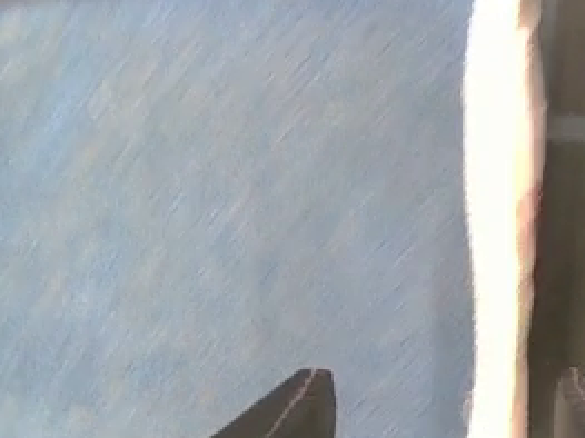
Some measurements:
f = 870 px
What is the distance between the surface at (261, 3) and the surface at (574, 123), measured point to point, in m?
approximately 0.094 m
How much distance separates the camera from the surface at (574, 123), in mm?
approximately 206 mm
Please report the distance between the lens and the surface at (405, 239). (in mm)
approximately 226 mm
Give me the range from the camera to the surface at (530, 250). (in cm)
approximately 19.6 cm
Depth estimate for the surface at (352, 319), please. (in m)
approximately 0.233 m
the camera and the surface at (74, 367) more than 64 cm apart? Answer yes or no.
no
